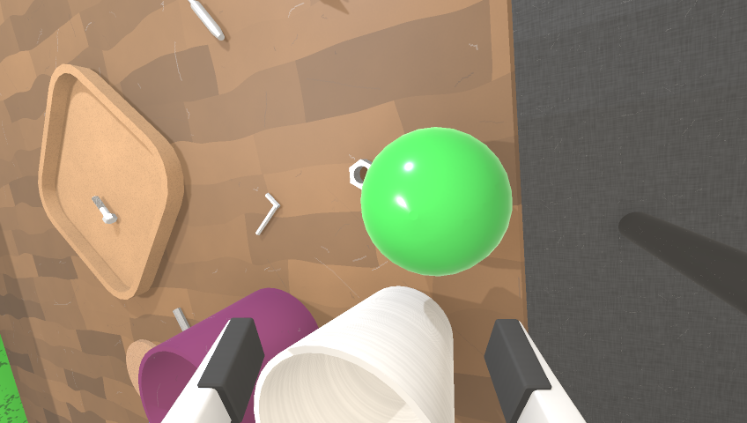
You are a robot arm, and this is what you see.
Depth-wise, along the approach, the mug @ (x=193, y=344) lies in front of the fingers by 0.036 m.
Lining the jaws up with the plug @ (x=207, y=19) requires a translation of 0.116 m to the left and 0.101 m up.
From the end effector fingertips to the hex key @ (x=269, y=213) it is 0.142 m.
